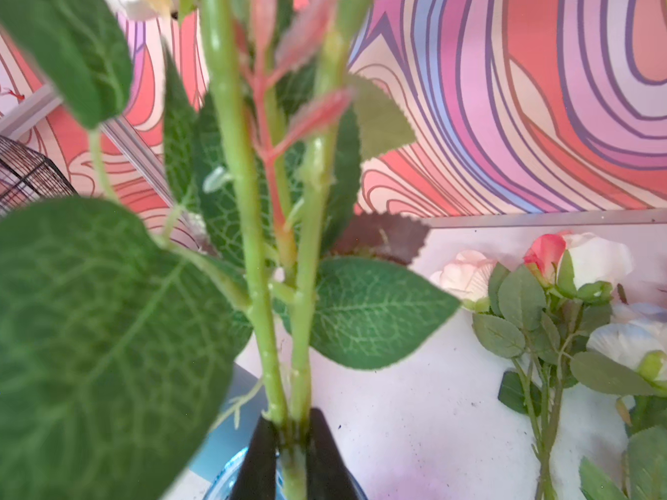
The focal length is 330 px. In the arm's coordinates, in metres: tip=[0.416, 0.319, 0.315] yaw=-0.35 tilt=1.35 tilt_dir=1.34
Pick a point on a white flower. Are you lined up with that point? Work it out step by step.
White flower: pixel (647, 330)
Where the gripper would land if lowered vertically: (281, 428)
Offset right in the picture ≈ 0.197 m
Offset up in the picture ≈ 0.109 m
Picture right, in the arm's axes = (cos(yaw), sin(yaw)) = (cos(-0.35), sin(-0.35)) = (0.939, -0.343)
Picture up, in the arm's axes = (-sin(yaw), cos(yaw)) = (0.343, 0.939)
Move = offset right × picture right + offset up × picture up = 0.197 × (0.939, -0.343) + 0.109 × (0.343, 0.939) = (0.222, 0.035) m
Target = tip + move = (0.416, 0.319) + (0.222, 0.035) = (0.638, 0.354) m
Length of the move = √(0.222² + 0.035²) = 0.225 m
Lined up (within 0.02 m)? 0.225 ≥ 0.02, so no
